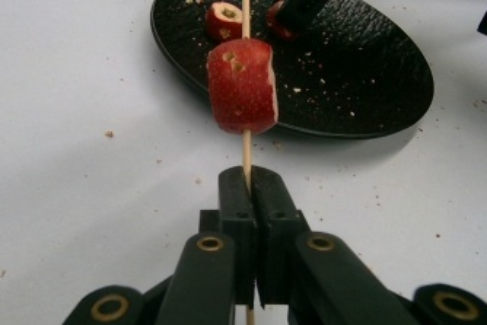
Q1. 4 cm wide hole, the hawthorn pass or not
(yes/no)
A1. Yes

